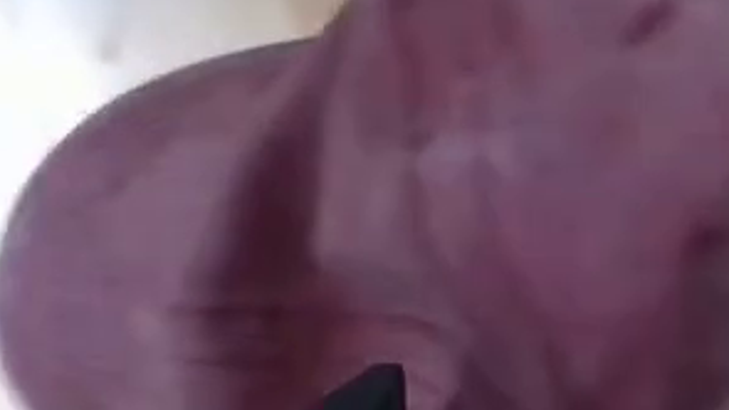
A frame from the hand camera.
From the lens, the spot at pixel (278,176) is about 17.5 cm away.
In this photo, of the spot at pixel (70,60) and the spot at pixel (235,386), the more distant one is the spot at pixel (70,60).
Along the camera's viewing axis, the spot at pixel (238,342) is 17.8 cm out.
